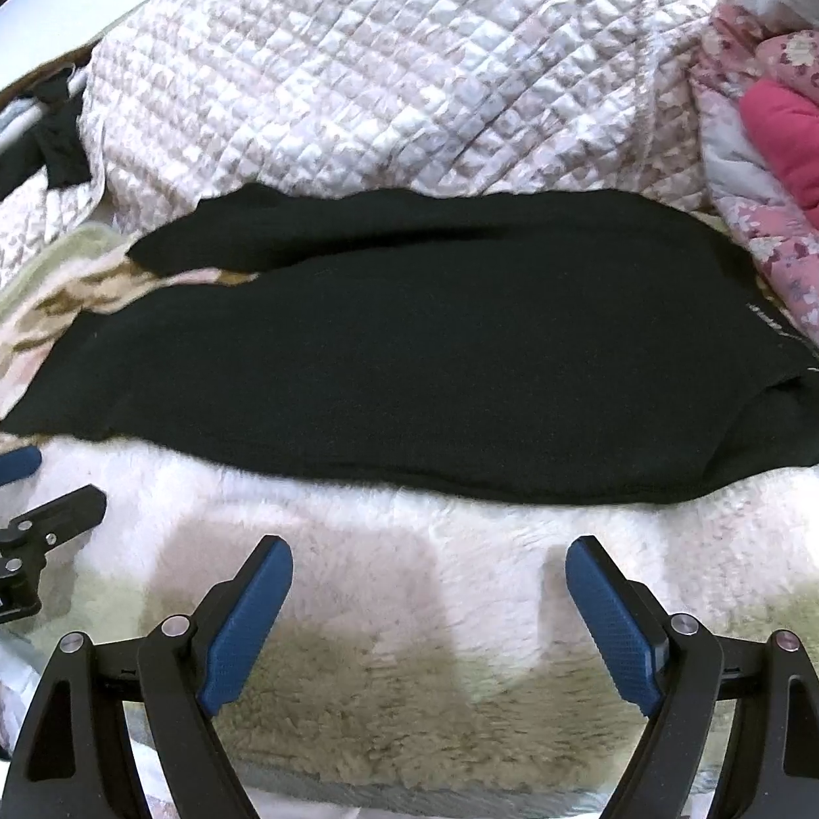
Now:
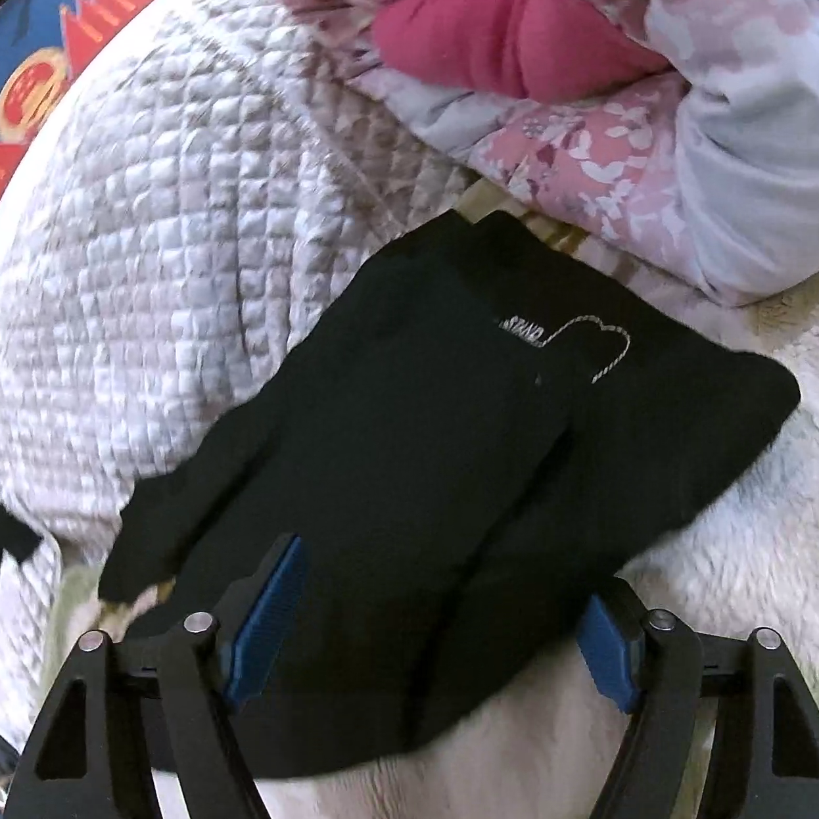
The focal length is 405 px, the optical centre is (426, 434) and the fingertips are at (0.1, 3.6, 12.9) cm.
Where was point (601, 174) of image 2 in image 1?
out of view
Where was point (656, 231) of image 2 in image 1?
out of view
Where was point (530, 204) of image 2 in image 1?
[760, 262]
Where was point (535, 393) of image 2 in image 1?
[783, 348]
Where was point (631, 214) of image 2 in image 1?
out of view
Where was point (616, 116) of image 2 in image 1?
out of view
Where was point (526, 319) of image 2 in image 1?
[766, 315]
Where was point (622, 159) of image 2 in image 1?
out of view
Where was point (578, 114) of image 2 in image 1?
out of view
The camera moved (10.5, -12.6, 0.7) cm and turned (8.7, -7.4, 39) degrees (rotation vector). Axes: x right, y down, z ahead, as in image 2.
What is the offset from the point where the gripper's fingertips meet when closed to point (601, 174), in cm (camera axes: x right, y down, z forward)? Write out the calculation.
In image 1: out of view, so can't triangulate
Estimated depth ~ 15.3 cm
Right of the camera ~ 8.5 cm
Down from the camera ~ -12.6 cm
From the fingertips = (right, down, depth) - fingertips = (8.5, -12.6, 15.3) - (0.1, 3.6, 12.9) = (8.4, -16.2, 2.4) cm
Between the fingers? no
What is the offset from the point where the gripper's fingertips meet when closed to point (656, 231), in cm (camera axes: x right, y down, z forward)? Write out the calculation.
In image 1: out of view, so can't triangulate
Estimated depth ~ 13.5 cm
Right of the camera ~ 9.7 cm
Down from the camera ~ -8.6 cm
From the fingertips = (right, down, depth) - fingertips = (9.7, -8.6, 13.5) - (0.1, 3.6, 12.9) = (9.6, -12.2, 0.6) cm
Between the fingers? no
